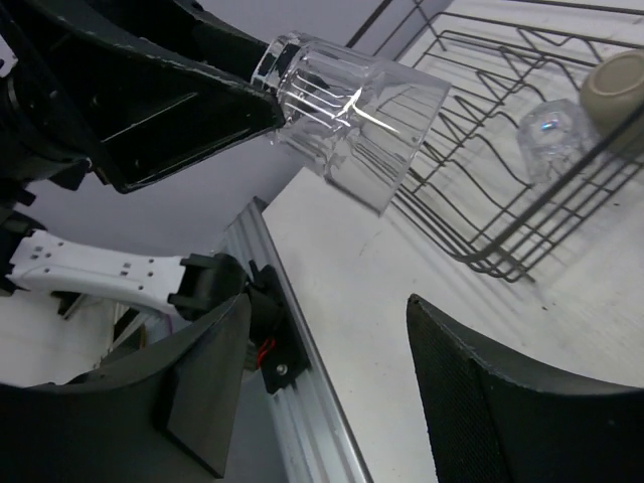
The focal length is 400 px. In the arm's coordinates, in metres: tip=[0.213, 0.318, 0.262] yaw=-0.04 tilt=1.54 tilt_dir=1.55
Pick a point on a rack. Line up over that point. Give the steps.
Rack: at (468, 195)
Where the gripper would land: (538, 420)
Gap right in the picture ~ 0.000 m
Gap up in the picture ~ 0.235 m
Picture right, in the arm's axes = (cos(yaw), sin(yaw)) = (cos(-0.04), sin(-0.04)) = (0.999, -0.040)
Picture up, in the arm's axes = (-sin(yaw), cos(yaw)) = (0.040, 0.999)
Move = gap right * picture right + gap up * picture up = 0.000 * (0.999, -0.040) + 0.235 * (0.040, 0.999) = (0.009, 0.235) m
New position = tip + move = (0.213, 0.318) + (0.009, 0.235) = (0.222, 0.553) m
Length of the move = sqrt(0.009**2 + 0.235**2) = 0.235 m
Already lined up (within 0.02 m)? 0.235 >= 0.02, so no
